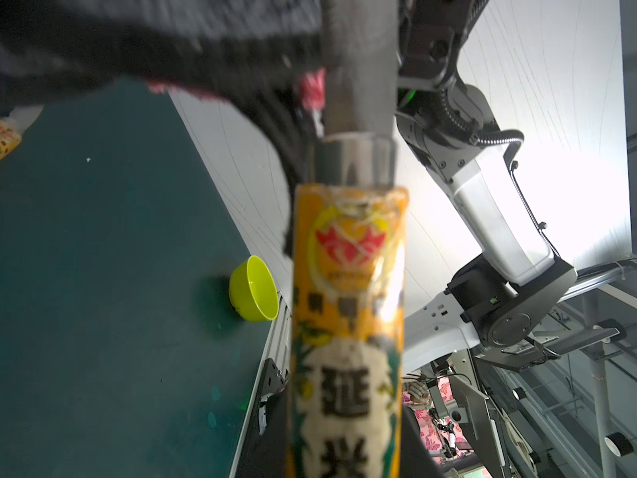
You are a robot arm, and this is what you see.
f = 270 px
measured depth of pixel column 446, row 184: 10 inches.
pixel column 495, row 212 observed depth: 10 inches.
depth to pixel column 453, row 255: 26 inches.
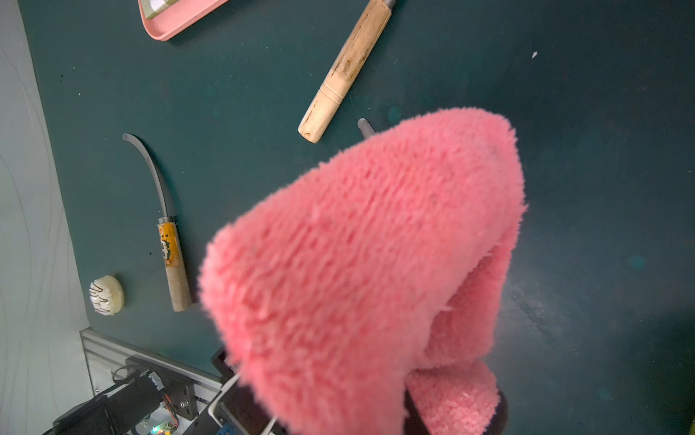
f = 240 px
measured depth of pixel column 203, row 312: 15 inches.
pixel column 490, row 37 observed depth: 8 inches.
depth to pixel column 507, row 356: 9 inches.
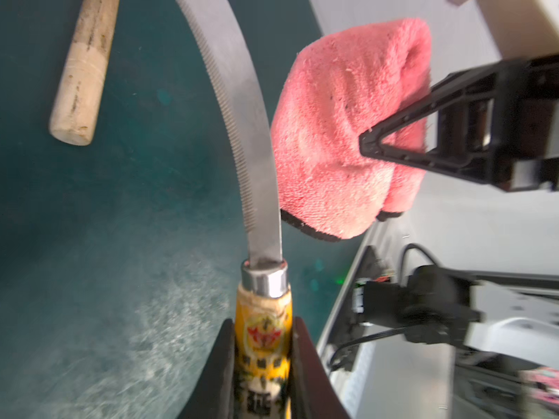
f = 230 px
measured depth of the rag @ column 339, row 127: 7 inches.
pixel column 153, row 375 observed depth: 7 inches.
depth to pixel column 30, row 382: 5 inches.
